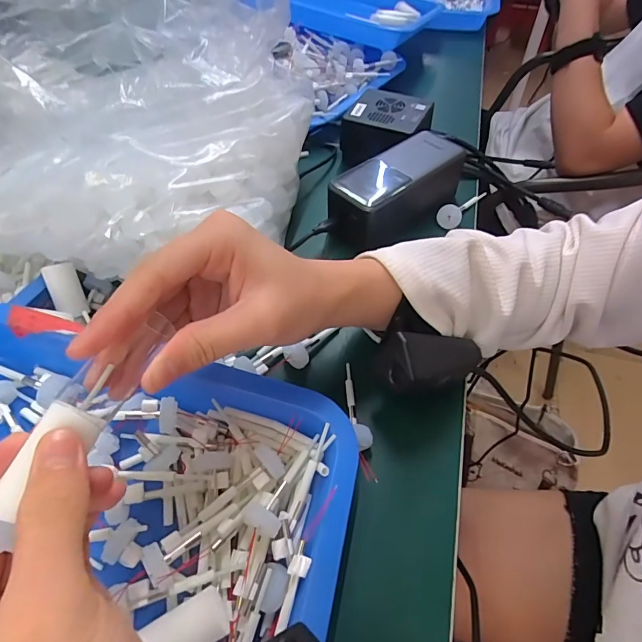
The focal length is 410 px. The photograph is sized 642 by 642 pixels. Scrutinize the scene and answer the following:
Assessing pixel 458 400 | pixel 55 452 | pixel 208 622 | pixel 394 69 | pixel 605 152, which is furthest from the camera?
pixel 605 152

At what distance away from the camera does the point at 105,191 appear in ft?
0.920

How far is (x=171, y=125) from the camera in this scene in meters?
0.296

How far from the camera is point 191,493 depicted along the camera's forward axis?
225 mm

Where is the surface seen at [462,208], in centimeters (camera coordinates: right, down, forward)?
(13.5, -10.6, 39.2)

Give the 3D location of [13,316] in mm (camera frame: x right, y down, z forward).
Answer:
(-188, -3, 252)

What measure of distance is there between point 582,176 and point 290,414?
60.7 centimetres

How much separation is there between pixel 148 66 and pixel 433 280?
342 mm

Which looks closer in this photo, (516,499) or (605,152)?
(516,499)

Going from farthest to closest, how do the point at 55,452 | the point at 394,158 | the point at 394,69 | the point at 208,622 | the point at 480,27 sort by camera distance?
1. the point at 480,27
2. the point at 394,69
3. the point at 394,158
4. the point at 208,622
5. the point at 55,452

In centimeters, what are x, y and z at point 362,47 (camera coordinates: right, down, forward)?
(5.4, -35.3, 53.2)

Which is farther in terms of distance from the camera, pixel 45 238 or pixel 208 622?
pixel 45 238

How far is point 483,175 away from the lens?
1.405 ft

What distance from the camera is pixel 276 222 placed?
1.106 ft

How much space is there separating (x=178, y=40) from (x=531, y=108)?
71.8 centimetres

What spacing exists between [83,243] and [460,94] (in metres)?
0.724

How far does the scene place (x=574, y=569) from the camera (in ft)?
1.185

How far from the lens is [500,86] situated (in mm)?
2304

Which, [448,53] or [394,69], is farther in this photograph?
[448,53]

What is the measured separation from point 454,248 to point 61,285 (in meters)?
0.273

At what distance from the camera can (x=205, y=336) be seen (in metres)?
0.179

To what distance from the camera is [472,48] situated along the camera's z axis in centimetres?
66.7
